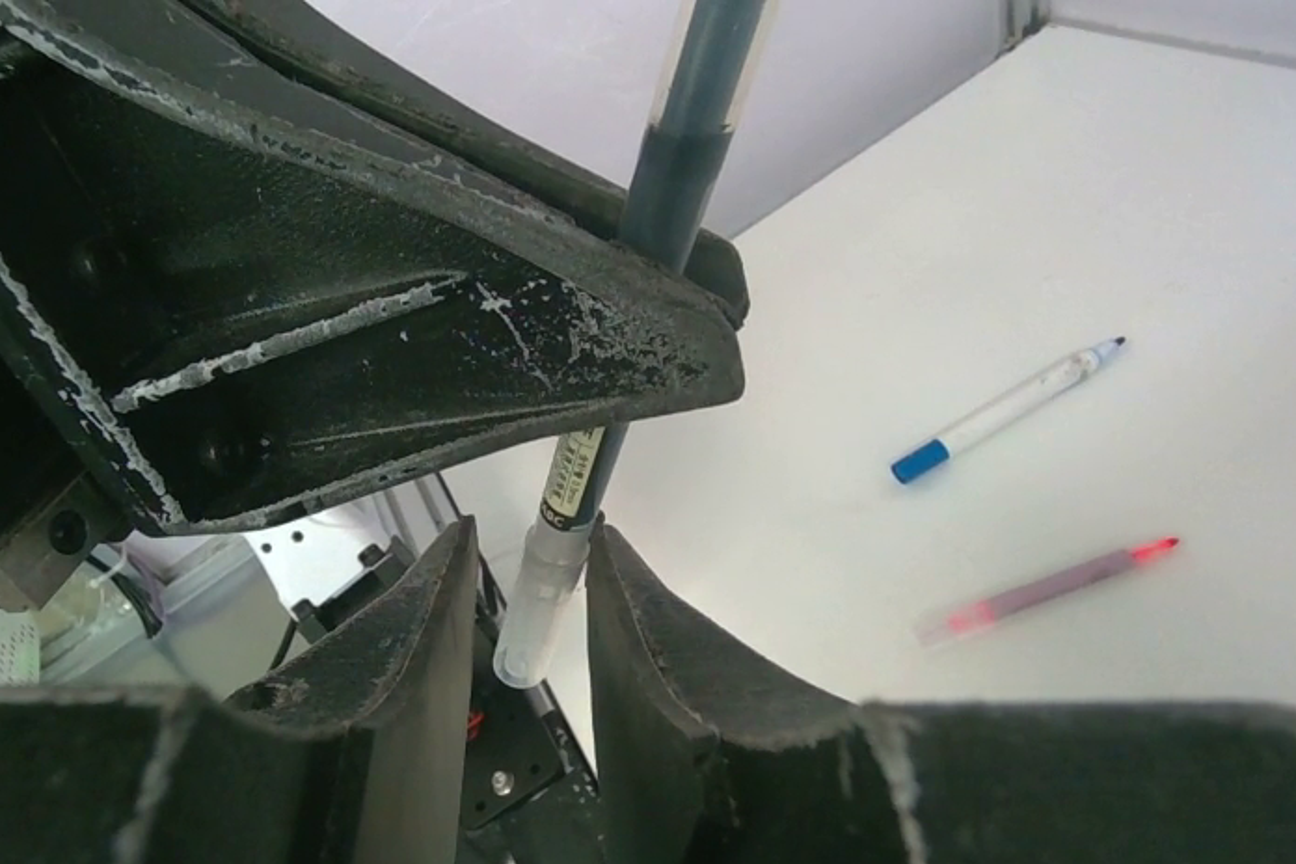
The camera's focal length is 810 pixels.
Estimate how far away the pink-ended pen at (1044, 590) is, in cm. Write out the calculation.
True size ≈ 13.9 cm
Edges: (918, 637), (1177, 542)
Apparent size = √((1177 - 918)² + (637 - 542)²) = 276 px
Distance from the camera = focal length × true size / apparent size = 810 × 13.9 / 276 = 40.8 cm
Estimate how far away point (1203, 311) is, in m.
0.496
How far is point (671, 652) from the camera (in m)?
0.087
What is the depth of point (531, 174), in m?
0.103
